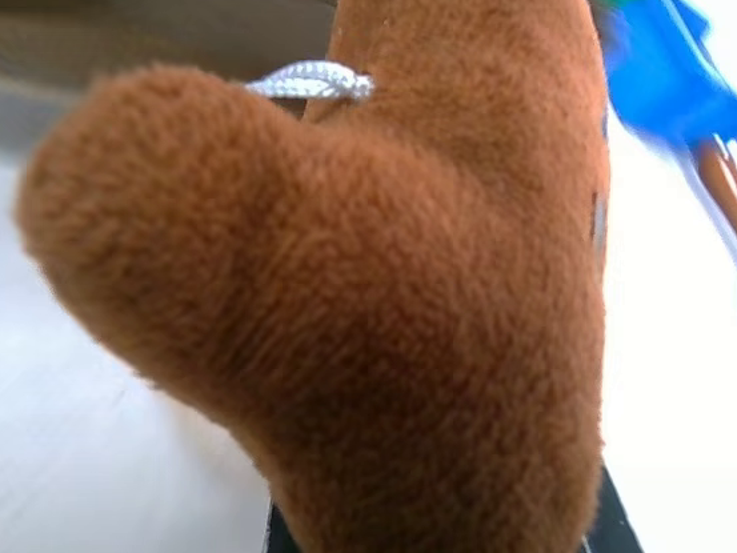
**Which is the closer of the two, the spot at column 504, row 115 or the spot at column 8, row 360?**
spot at column 504, row 115

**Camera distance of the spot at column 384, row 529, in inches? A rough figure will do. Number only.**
2

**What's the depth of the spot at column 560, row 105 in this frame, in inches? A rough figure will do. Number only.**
3

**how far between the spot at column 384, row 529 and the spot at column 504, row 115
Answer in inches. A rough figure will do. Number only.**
2

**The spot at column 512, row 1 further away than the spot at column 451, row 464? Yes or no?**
yes

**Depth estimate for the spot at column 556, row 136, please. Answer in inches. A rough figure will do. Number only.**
3

